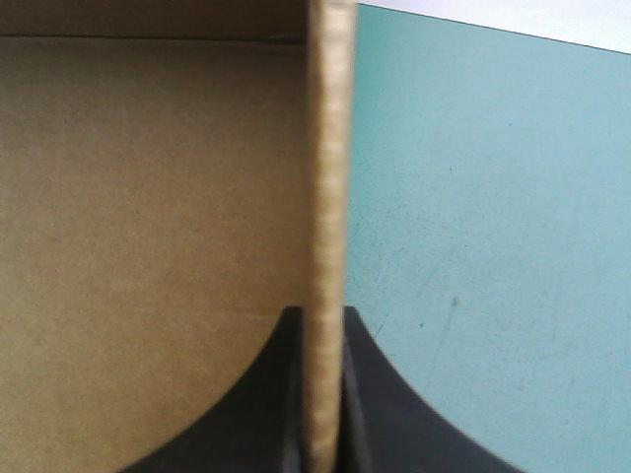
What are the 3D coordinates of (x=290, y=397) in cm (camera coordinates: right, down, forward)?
(-0.4, 3.0, 7.9)

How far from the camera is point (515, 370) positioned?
0.42 metres

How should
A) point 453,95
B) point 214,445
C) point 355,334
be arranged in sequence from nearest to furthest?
1. point 214,445
2. point 355,334
3. point 453,95

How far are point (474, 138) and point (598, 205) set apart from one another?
13.8 cm

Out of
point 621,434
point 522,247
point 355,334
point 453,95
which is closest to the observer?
point 355,334

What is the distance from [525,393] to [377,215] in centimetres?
20.6

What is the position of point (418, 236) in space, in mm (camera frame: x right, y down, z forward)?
(104, 23, 484)

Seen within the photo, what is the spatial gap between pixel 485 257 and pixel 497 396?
4.95 inches

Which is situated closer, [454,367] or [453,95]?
[454,367]

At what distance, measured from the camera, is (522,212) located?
48.8 centimetres

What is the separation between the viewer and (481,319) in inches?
17.41

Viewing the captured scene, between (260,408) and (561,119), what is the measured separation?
21.76 inches

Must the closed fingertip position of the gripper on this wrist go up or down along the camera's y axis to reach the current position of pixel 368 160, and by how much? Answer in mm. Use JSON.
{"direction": "up", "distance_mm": 91}

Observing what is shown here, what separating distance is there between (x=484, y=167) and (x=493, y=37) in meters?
0.19

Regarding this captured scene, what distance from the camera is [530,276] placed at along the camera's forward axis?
45.7cm

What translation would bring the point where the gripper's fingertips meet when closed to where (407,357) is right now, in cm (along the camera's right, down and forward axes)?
(8.1, 9.5, 31.0)

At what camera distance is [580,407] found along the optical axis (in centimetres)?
40.2

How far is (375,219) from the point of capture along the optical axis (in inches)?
19.58

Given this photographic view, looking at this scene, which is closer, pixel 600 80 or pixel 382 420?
pixel 382 420

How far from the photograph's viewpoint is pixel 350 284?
0.47m

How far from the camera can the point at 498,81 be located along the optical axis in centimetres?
56.6

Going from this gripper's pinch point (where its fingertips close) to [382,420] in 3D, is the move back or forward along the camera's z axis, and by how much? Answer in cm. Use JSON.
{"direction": "back", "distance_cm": 5.0}

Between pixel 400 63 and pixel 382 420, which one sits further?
pixel 400 63

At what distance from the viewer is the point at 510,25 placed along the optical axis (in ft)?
1.99

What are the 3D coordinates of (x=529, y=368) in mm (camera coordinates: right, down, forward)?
(184, 132, 420)

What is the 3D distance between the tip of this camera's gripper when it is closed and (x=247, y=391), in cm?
4.3

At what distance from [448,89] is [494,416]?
35.1 centimetres
